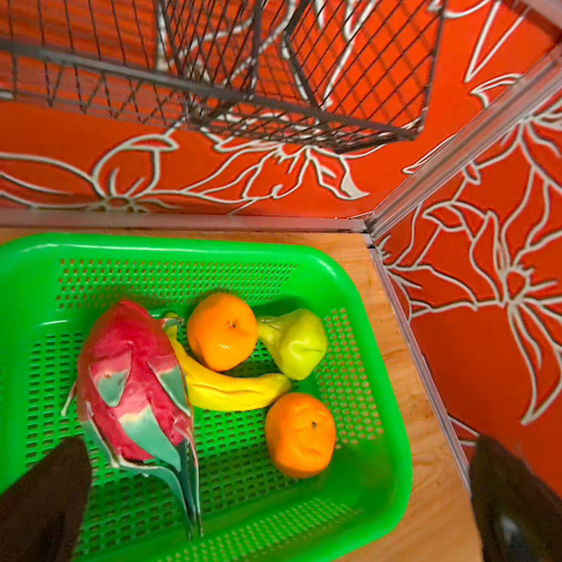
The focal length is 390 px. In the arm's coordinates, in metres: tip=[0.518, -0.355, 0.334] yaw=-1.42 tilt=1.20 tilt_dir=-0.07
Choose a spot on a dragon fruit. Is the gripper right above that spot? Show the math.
Dragon fruit: at (134, 382)
Where the gripper would land: (80, 532)
Offset right in the picture: about 0.002 m
Offset up in the picture: about 0.086 m
Picture right, in the arm's axes = (cos(yaw), sin(yaw)) = (cos(-1.42), sin(-1.42)) = (0.150, -0.989)
Picture up, in the arm's axes = (-sin(yaw), cos(yaw)) = (0.989, 0.150)
Move = offset right * picture right + offset up * picture up = 0.002 * (0.150, -0.989) + 0.086 * (0.989, 0.150) = (0.085, 0.011) m
Target = tip + move = (0.518, -0.355) + (0.085, 0.011) = (0.603, -0.344) m
Distance to move = sqrt(0.085^2 + 0.011^2) = 0.086 m
Lined up (within 0.02 m)? 0.086 >= 0.02, so no
